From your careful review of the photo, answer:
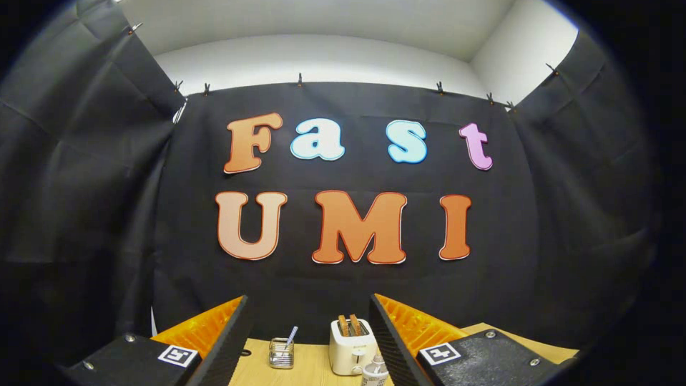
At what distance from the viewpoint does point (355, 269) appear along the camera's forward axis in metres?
0.792

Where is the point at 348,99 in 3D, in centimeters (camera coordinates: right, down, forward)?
(4.2, -54.3, 110.2)

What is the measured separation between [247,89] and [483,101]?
148.8cm

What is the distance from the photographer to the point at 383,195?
0.879m

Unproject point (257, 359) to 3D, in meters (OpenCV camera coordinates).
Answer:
(-0.240, 0.592, 0.508)

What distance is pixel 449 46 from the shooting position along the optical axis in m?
2.110

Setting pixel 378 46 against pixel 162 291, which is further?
pixel 378 46

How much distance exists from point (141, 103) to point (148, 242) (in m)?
0.727

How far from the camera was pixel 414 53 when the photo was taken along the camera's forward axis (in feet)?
6.935

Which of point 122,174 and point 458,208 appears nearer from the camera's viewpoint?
point 122,174

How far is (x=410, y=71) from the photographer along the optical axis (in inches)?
77.36

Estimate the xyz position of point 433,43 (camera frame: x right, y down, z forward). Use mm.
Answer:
(1175, -2049, 2093)

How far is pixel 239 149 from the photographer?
941 mm

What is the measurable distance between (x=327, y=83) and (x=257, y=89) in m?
0.393

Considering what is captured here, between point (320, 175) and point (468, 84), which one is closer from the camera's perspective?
point (320, 175)

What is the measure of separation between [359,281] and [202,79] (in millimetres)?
2296

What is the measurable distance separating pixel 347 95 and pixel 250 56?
1513 millimetres

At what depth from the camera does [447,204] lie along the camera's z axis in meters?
0.905

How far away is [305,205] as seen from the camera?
2.794 feet

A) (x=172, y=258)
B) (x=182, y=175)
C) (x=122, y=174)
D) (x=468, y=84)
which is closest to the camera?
(x=122, y=174)

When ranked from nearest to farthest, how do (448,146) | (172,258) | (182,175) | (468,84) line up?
(172,258) < (182,175) < (448,146) < (468,84)

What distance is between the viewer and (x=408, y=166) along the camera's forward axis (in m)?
0.947

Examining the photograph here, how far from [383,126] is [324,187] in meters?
0.437
